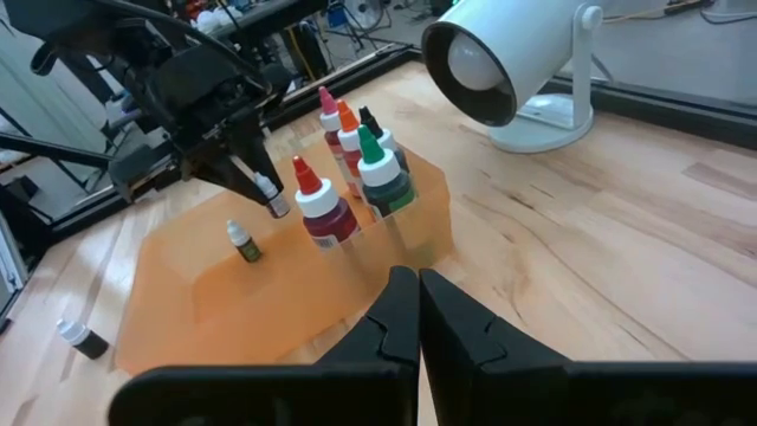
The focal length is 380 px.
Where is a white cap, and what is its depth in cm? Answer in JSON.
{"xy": [380, 172], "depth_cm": 26.0}
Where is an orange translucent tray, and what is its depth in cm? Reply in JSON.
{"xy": [219, 295], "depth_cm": 37.4}
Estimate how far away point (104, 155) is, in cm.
62.5
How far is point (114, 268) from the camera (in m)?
0.502
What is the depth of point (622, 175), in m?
0.311
